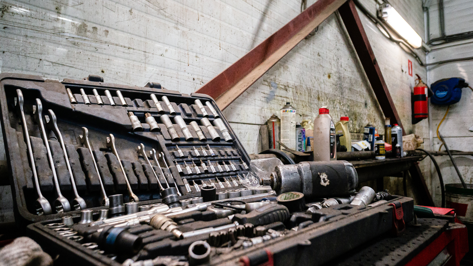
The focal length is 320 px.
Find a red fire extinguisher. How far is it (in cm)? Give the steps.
Pixel: (420, 100)
Opposite edges: (417, 74), (421, 118)
Size in pixels = √((421 - 417)² + (118 - 74)²) = 44 px
True size ≈ 49.2 cm
Depth = focal length × true size / size in pixels = 320 × 49.2 / 44 = 357.8 cm
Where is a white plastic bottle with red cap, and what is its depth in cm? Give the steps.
Pixel: (324, 137)
Opposite edges: (323, 106), (325, 160)
Size in pixels = √((325 - 323)² + (160 - 106)²) = 54 px
True size ≈ 27.7 cm
Depth = focal length × true size / size in pixels = 320 × 27.7 / 54 = 164.1 cm
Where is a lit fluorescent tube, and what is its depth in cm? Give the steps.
Pixel: (400, 25)
Opposite edges: (381, 6), (420, 46)
Size in pixels = √((420 - 381)² + (46 - 6)²) = 56 px
True size ≈ 52.4 cm
Depth = focal length × true size / size in pixels = 320 × 52.4 / 56 = 299.4 cm
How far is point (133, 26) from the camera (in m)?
1.447
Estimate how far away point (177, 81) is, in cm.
156.1
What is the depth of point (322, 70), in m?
2.379
